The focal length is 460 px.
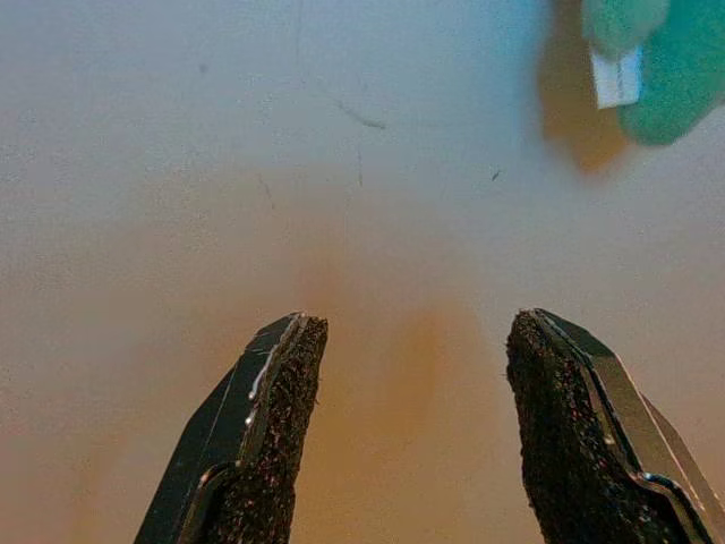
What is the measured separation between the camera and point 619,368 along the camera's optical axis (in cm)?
7.8

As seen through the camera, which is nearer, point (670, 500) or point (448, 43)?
point (670, 500)

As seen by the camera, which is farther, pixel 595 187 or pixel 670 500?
pixel 595 187

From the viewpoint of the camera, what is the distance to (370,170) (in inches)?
5.41

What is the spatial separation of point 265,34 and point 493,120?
6.9 centimetres

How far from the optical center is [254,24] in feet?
0.400

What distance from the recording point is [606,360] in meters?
0.079

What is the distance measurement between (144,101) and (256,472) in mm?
105

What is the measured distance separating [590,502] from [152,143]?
13.2cm

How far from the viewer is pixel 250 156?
0.435 ft

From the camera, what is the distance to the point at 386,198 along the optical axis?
0.140 m

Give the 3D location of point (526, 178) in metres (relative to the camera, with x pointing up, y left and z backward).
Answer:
(0.028, -0.051, -0.143)

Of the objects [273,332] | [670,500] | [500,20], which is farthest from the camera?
[500,20]

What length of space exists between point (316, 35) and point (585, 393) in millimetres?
109

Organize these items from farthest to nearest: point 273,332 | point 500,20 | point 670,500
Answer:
point 500,20, point 273,332, point 670,500

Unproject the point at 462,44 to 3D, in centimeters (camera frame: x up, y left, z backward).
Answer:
(6.2, -2.8, -12.8)

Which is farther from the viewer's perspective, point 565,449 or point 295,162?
point 295,162

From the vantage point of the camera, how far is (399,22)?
125 millimetres

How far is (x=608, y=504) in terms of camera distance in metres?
0.064

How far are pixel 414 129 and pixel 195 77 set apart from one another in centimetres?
6.2

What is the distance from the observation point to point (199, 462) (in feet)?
0.220

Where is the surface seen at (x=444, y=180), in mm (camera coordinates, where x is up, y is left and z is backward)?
(27, -25, -141)

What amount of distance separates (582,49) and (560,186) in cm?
3.9
